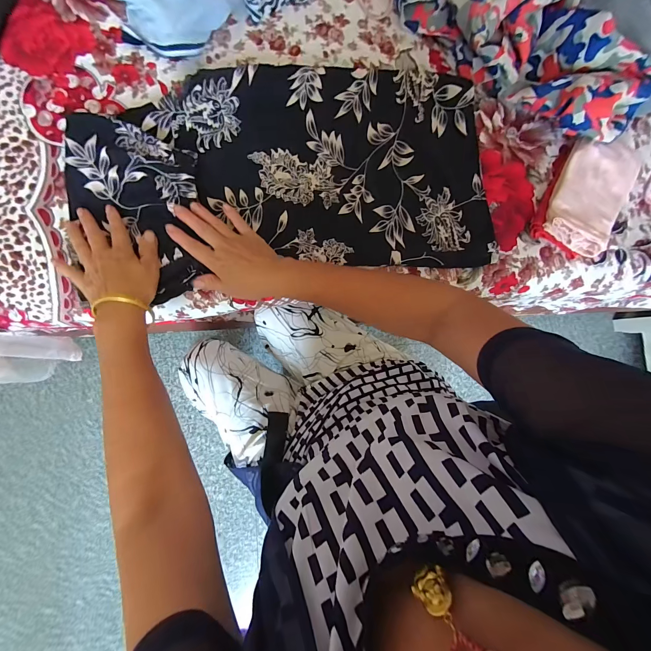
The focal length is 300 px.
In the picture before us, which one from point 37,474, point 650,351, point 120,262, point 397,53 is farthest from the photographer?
point 650,351

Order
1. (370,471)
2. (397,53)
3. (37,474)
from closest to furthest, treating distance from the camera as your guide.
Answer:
1. (370,471)
2. (397,53)
3. (37,474)

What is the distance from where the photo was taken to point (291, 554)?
231 millimetres

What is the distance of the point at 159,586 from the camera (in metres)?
0.237

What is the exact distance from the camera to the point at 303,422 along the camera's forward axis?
0.463 m

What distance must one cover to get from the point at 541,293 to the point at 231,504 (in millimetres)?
904

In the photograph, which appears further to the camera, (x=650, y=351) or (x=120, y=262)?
(x=650, y=351)

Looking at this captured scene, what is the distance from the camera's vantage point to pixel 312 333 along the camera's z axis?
1.603 ft

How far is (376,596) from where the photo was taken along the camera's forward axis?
0.573ft

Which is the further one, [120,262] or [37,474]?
[37,474]

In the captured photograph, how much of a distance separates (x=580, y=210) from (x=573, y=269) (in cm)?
8.9

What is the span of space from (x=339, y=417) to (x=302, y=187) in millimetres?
330

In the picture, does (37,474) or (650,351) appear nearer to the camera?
(37,474)

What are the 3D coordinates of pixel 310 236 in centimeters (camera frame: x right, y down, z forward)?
(-2.1, -12.4, 42.2)

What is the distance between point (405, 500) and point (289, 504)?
0.367ft

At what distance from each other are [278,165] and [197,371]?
1.080 ft

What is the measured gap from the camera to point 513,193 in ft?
1.568

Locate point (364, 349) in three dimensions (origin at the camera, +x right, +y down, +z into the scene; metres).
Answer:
(0.063, 0.040, 0.494)

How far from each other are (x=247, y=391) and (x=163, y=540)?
229mm

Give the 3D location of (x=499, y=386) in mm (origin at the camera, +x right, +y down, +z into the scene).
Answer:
(134, 47, 233)

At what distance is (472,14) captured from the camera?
409 mm

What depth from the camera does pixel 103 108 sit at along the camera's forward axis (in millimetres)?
407

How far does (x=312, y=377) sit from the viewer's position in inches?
20.34
